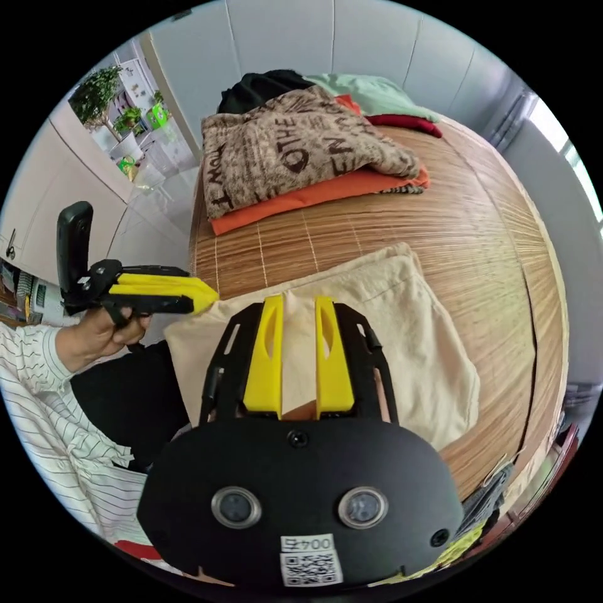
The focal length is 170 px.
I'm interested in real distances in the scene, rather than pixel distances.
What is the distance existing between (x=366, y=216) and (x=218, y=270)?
23.1cm

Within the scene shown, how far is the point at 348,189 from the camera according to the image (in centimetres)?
22.5

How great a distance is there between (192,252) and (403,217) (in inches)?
13.42

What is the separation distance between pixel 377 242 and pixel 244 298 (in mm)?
197

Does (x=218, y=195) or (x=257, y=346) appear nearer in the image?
(x=257, y=346)

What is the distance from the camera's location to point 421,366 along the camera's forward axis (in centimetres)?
18.5

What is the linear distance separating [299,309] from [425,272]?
7.87 inches

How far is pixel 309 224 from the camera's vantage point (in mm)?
234

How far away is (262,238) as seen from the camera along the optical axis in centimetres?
22.9

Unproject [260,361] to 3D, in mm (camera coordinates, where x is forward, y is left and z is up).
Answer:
(74, 19, -26)

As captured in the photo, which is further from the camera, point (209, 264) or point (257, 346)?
point (209, 264)

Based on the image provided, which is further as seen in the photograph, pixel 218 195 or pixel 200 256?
pixel 200 256

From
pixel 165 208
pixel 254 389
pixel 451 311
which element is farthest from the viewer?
pixel 165 208

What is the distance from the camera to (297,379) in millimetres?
189

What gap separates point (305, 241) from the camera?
22.9 cm

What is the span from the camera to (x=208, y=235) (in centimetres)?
23.1

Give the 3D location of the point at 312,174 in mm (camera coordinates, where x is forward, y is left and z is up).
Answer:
(184, -12, 163)

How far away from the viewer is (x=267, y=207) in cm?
22.1

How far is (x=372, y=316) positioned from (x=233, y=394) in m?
0.169

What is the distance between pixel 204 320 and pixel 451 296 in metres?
0.350

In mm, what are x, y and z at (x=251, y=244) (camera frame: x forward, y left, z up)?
(227, 70, 83)

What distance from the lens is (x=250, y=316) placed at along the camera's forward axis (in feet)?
0.320

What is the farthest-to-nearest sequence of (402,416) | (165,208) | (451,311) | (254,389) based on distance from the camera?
(165,208)
(451,311)
(402,416)
(254,389)
